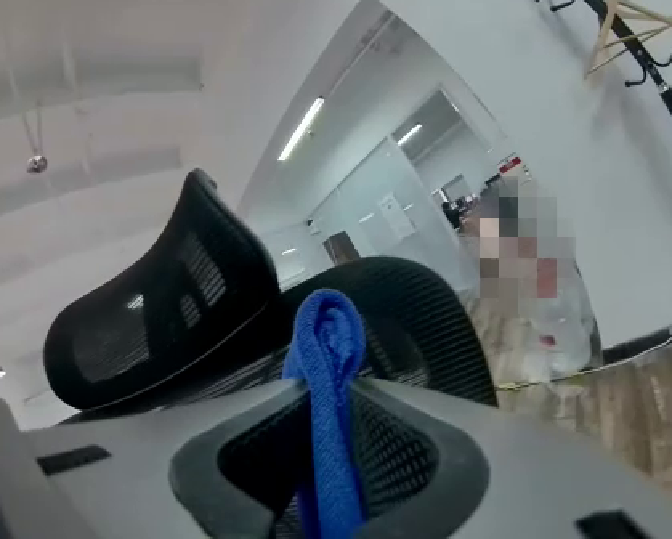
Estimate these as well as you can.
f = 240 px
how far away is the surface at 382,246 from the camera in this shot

The surface at 382,246 has a depth from the camera of 12.4 ft.

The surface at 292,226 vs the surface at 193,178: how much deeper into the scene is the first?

Seen from the camera, the surface at 292,226 lies further off than the surface at 193,178 by about 14.6 ft.

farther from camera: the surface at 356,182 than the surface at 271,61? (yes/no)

Yes.

